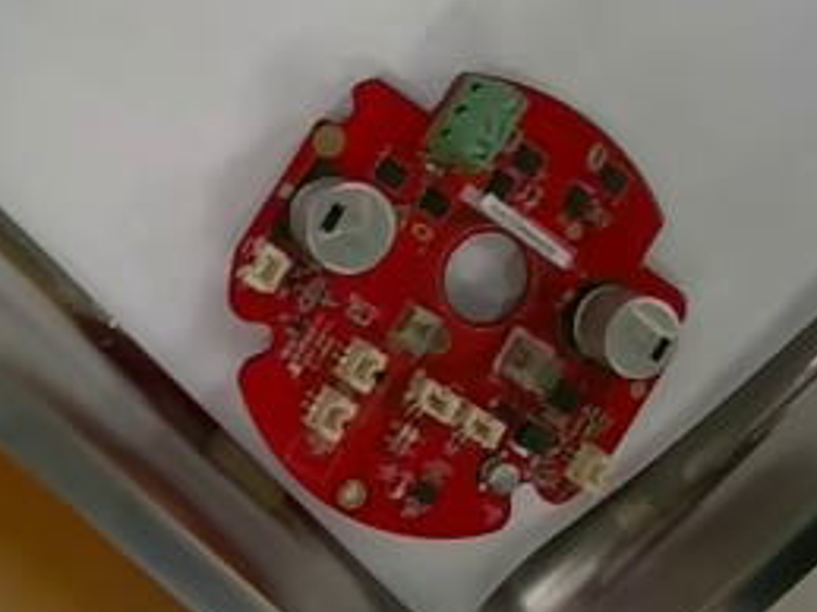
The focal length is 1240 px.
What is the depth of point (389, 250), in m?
0.24
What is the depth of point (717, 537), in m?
0.26
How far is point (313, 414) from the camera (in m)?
0.24
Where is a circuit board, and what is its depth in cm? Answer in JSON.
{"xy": [424, 320], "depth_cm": 24.0}
